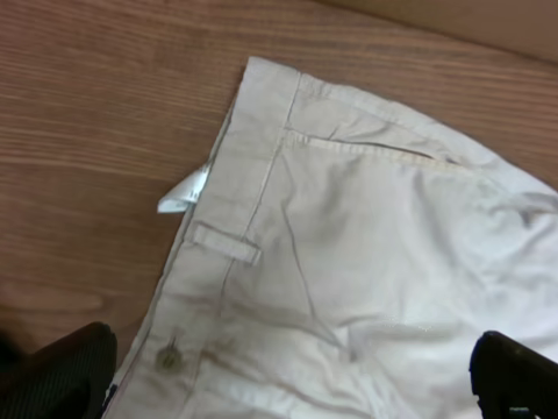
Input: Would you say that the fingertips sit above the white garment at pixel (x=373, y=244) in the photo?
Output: No.
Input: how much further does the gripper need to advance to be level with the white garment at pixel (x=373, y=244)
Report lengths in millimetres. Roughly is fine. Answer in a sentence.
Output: Projected onto the approach axis, the distance from the fingertips to the white garment at pixel (x=373, y=244) comes to 184 mm.
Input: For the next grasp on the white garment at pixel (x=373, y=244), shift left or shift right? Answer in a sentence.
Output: With respect to the fingers, the white garment at pixel (x=373, y=244) is located on the right.
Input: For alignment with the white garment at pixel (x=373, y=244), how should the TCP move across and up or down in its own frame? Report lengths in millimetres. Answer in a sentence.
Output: Move the gripper 60 mm to the right and 82 mm down.
